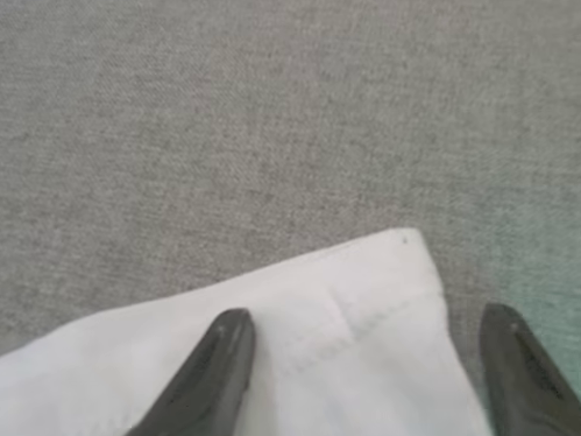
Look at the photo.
how far away is the point at (x=136, y=47) from the camera in this shot
Use centimeters. Number only. -> 14.4
I'm checking: the point at (x=225, y=92) further than 17 cm from the camera? (yes/no) -> No
Quick check: how far is the point at (x=458, y=272) from the point at (x=496, y=259), in centimeters? Number only. -> 0.7
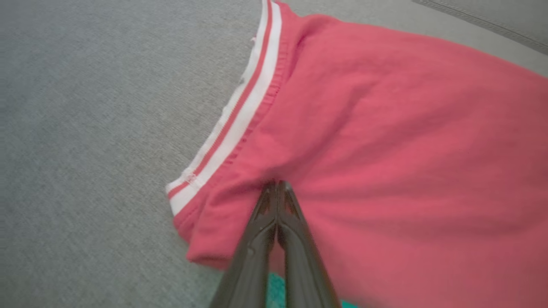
how far away is the point at (x=49, y=62) from the camera in this shot
Use centimeters. Number only. -> 17.1
I'm checking: the point at (x=155, y=155) further than 30 cm from the camera? (yes/no) -> No
Quick check: how far is the point at (x=81, y=147) from the point at (x=125, y=183), in centimeters? Number only. -> 4.7
